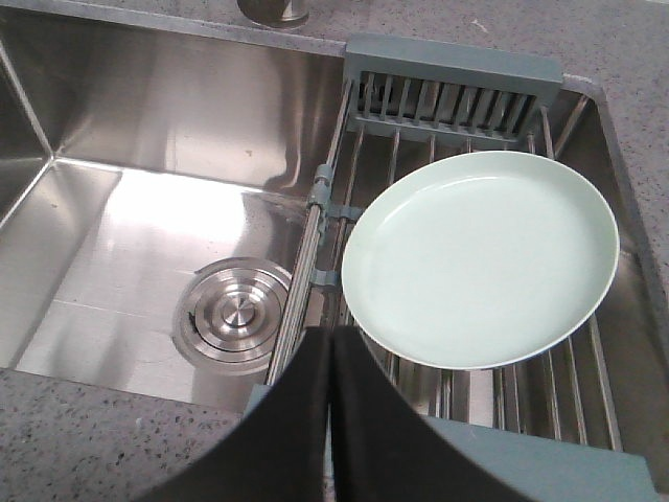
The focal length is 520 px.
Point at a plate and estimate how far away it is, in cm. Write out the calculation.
Position in the image: (481, 263)
Endpoints: (344, 294), (616, 226)
Size in the image = √((616 − 344)² + (294 − 226)²) = 280 px
Real size ≈ 18.1 cm
Depth = focal length × real size ÷ size in the image = 520 × 18.1 ÷ 280 = 33.6 cm
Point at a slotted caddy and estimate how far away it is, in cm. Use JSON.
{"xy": [450, 58], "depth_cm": 46.9}
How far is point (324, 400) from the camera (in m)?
0.086
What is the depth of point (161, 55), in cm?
52.0
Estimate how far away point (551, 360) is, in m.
0.349
